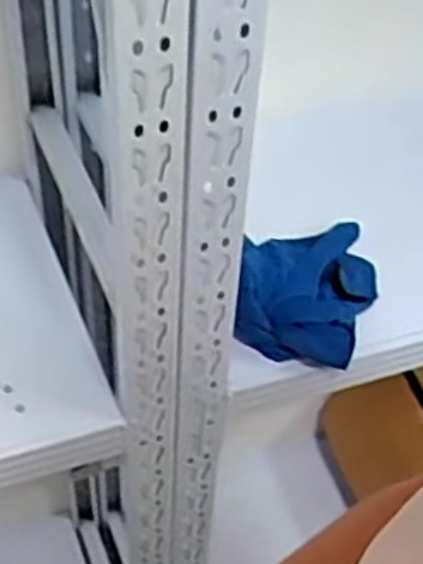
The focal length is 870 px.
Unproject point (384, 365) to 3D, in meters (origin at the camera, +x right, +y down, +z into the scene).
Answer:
(0.186, 0.090, 0.923)

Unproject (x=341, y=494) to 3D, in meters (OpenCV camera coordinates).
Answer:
(0.280, 0.456, 1.823)

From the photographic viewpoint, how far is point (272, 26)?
3.329 feet

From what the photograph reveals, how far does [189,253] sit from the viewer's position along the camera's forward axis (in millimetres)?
702

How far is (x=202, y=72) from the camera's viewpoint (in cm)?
59.9

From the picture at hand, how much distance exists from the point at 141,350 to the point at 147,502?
25.4 cm

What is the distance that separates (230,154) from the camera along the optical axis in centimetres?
64.8

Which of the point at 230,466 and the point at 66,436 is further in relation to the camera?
the point at 230,466

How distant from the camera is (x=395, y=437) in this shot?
5.089 feet

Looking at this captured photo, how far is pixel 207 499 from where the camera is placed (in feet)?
3.259

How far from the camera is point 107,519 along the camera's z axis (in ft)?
5.521

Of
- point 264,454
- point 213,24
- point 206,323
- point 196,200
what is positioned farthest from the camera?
point 264,454

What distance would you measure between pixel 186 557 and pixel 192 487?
0.161m

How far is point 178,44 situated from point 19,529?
4.306ft

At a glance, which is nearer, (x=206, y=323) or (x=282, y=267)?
(x=206, y=323)

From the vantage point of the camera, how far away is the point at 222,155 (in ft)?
2.124

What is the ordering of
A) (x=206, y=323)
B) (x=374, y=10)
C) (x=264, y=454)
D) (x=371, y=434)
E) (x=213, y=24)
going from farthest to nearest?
1. (x=264, y=454)
2. (x=371, y=434)
3. (x=374, y=10)
4. (x=206, y=323)
5. (x=213, y=24)

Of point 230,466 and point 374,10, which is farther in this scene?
point 230,466

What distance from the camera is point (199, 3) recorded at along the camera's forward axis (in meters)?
0.567

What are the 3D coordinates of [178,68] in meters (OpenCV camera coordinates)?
(-0.021, -0.138, 0.585)

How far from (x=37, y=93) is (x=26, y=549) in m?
0.966

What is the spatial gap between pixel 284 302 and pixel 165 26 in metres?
0.355

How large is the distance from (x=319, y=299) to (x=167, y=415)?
0.626 ft
